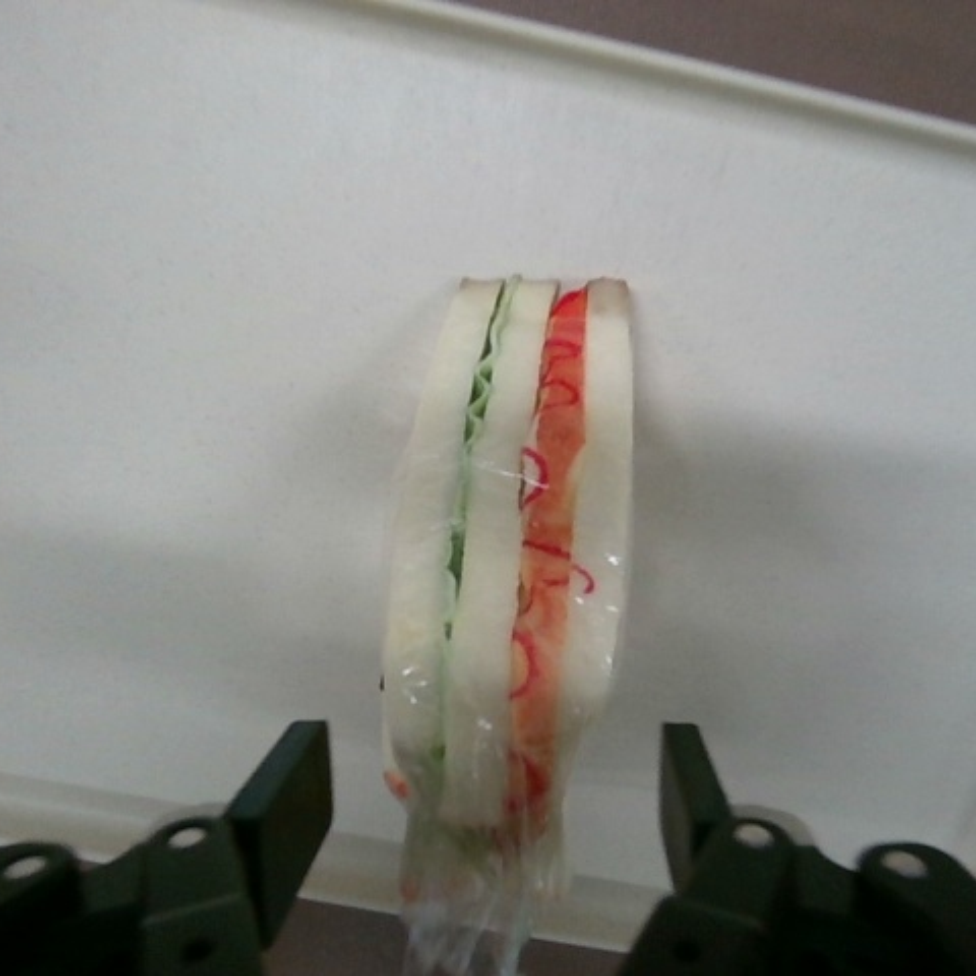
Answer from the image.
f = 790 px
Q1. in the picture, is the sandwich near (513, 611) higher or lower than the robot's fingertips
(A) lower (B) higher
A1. B

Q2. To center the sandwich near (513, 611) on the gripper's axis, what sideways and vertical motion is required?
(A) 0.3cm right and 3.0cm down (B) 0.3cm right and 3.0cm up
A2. B

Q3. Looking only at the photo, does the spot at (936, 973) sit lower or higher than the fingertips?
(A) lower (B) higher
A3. A

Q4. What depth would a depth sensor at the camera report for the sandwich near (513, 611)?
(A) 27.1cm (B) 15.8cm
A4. B

